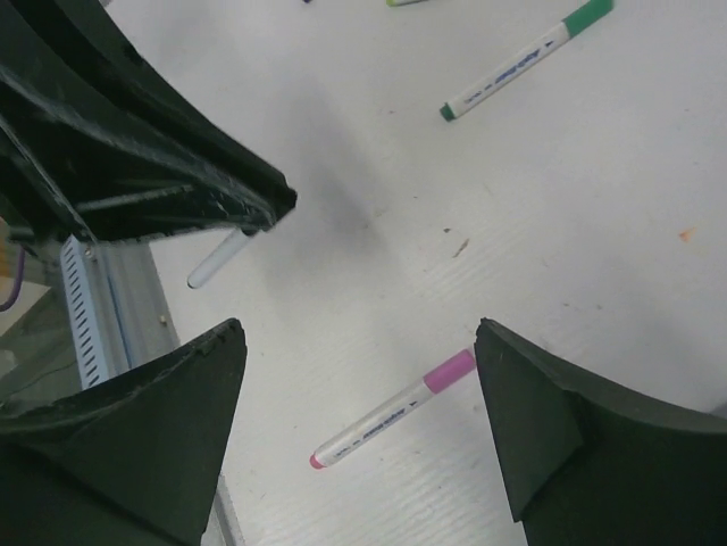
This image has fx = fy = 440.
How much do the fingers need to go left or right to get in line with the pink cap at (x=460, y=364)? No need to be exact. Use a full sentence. The left-right offset of the pink cap at (x=460, y=364) with respect to the end effector is 57 millimeters right.
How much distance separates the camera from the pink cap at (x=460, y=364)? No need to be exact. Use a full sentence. The pink cap at (x=460, y=364) sits 260 millimeters from the camera.
